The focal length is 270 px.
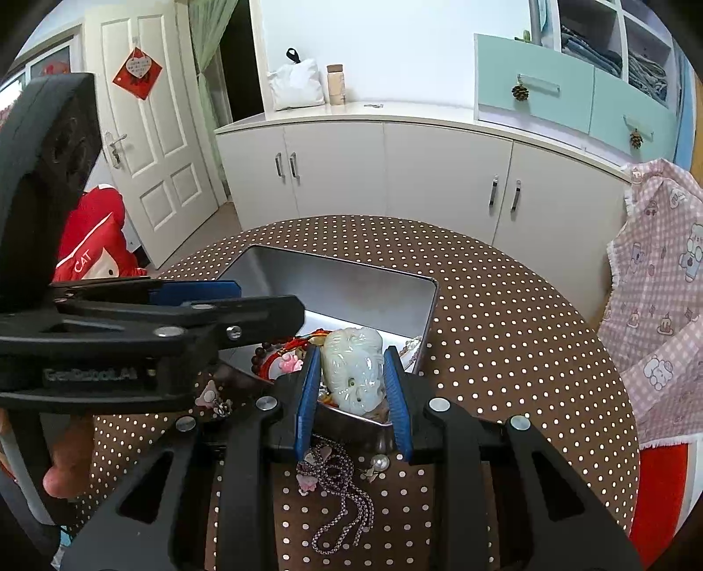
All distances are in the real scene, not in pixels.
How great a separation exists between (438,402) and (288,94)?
1379 mm

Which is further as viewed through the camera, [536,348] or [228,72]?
[228,72]

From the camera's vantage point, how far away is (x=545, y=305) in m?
0.21

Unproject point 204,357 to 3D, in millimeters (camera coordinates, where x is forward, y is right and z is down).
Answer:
(70, -43, 20)

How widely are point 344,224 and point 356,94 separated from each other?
1074 mm

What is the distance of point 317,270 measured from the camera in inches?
7.45

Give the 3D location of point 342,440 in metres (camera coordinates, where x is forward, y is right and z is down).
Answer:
(0.148, -0.005, 0.093)

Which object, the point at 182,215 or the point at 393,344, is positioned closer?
the point at 393,344

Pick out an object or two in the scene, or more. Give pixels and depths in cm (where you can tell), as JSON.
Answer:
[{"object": "silver metal tin", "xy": [334, 281], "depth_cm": 19.1}, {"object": "red bag", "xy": [97, 246]}, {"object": "silver chain necklace", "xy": [343, 501]}, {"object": "pale jade pendant", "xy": [354, 369], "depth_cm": 11.3}]

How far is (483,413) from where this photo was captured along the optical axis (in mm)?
155

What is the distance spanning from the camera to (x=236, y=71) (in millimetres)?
1467

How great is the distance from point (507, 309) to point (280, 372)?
7.75 inches

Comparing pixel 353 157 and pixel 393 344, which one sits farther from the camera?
pixel 353 157

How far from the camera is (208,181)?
1.88 m

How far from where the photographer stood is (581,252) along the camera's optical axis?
0.62 meters

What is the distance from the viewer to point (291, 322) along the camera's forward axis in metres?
0.11

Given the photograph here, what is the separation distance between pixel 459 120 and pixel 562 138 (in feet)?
1.09

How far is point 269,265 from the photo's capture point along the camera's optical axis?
0.21 meters
